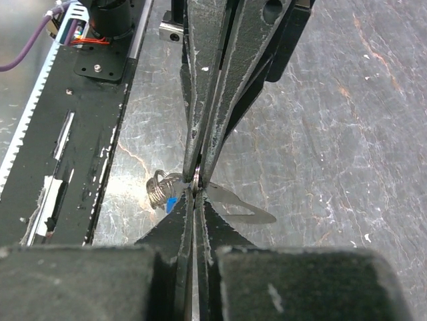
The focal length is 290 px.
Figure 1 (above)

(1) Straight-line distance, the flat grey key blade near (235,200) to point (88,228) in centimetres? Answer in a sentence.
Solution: Point (88,228) lies at a distance from the flat grey key blade near (235,200) of about 18.6 cm.
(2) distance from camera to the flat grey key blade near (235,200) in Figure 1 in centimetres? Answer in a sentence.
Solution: Seen from the camera, the flat grey key blade near (235,200) in Figure 1 lies at a depth of 37.6 cm.
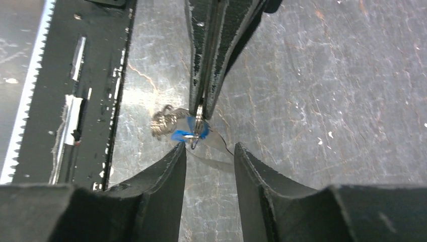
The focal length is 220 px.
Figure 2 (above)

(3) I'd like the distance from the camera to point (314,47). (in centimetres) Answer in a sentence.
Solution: Point (314,47) sits 39.8 cm from the camera.
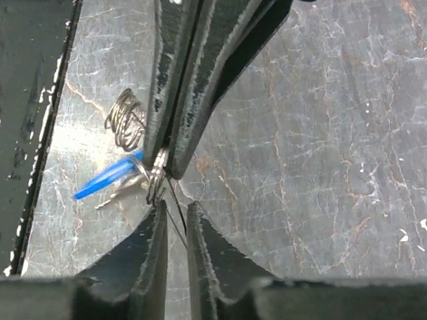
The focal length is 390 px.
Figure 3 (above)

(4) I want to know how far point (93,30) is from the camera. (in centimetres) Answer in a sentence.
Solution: From the viewpoint of this photo, point (93,30) is 36.3 cm away.
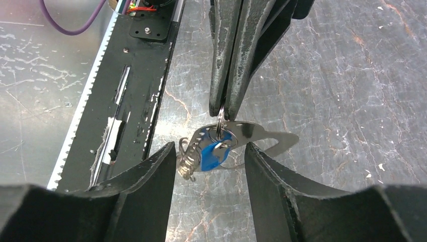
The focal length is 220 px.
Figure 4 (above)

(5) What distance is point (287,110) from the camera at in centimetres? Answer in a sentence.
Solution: Point (287,110) lies at roughly 35.2 cm from the camera.
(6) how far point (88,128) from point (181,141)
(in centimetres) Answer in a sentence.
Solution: The estimated distance from point (181,141) to point (88,128) is 16.2 cm.
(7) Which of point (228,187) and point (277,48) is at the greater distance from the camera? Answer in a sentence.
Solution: Comparing point (228,187) with point (277,48), the object at greater depth is point (277,48).
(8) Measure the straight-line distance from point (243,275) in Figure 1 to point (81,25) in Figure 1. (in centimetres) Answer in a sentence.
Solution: The distance of point (243,275) in Figure 1 from point (81,25) in Figure 1 is about 52.2 cm.
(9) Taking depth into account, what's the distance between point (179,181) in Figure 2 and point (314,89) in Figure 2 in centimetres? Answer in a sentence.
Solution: The distance of point (179,181) in Figure 2 from point (314,89) in Figure 2 is about 34.8 cm.
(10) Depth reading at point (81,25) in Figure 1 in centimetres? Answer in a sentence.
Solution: Point (81,25) in Figure 1 lies at roughly 44.8 cm from the camera.
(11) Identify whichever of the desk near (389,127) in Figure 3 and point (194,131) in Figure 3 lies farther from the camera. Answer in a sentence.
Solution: As for the desk near (389,127) in Figure 3 and point (194,131) in Figure 3, the farther away is the desk near (389,127) in Figure 3.
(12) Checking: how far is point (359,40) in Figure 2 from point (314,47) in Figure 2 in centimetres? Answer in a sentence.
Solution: The real-world distance between point (359,40) in Figure 2 and point (314,47) in Figure 2 is approximately 10.0 cm.
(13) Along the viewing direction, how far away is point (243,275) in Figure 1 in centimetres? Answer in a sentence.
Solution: Seen from the camera, point (243,275) in Figure 1 lies at a depth of 3.2 cm.
